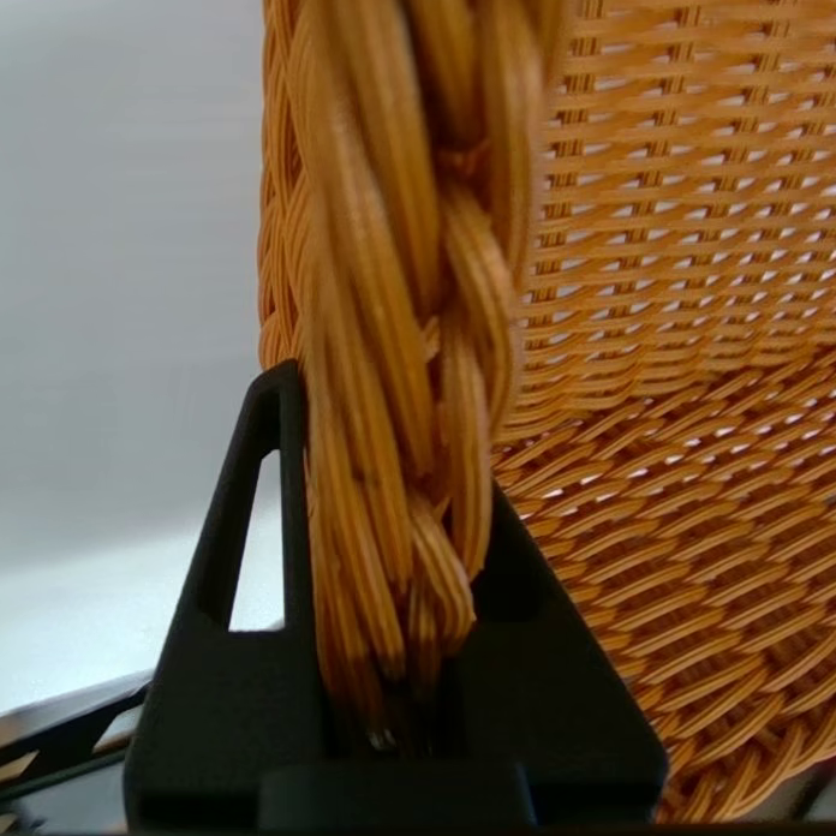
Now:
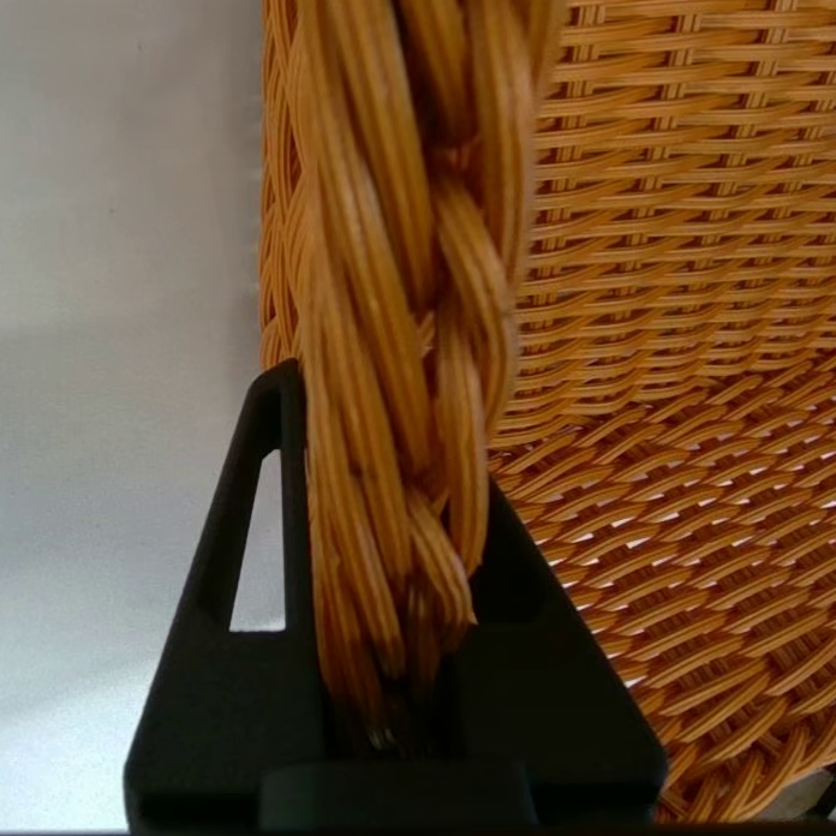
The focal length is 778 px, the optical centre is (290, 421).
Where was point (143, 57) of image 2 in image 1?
out of view
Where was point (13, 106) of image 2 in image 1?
out of view
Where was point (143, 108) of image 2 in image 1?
out of view
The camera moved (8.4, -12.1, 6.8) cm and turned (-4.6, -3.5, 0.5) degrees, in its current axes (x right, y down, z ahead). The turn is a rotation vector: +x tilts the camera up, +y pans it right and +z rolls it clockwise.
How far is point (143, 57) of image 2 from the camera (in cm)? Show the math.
In image 1: out of view, so can't triangulate
Depth ≈ 13.7 cm
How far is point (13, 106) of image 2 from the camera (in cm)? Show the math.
In image 1: out of view, so can't triangulate
Depth ≈ 13.3 cm
